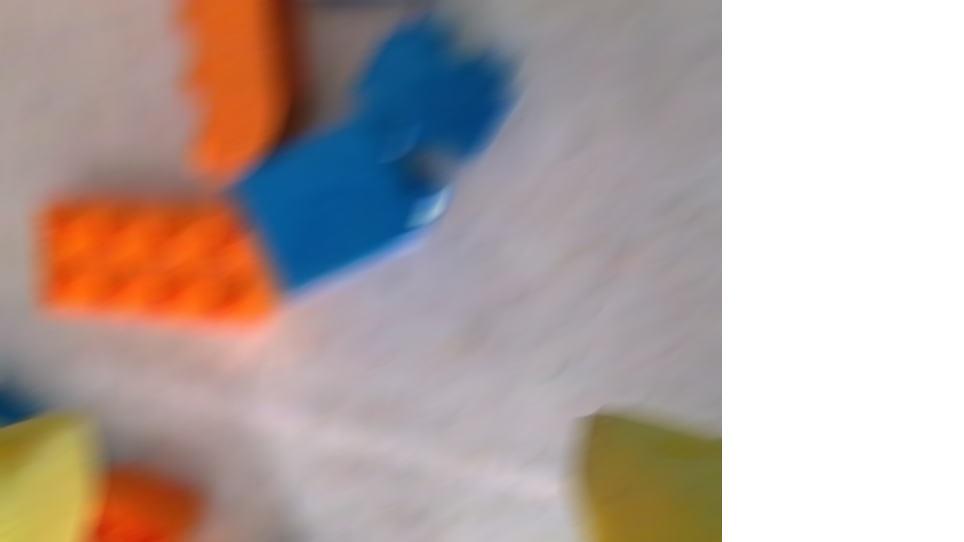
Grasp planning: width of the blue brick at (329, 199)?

1.6 inches

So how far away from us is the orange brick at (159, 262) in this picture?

7.3 inches

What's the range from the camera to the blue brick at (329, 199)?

6.4 inches

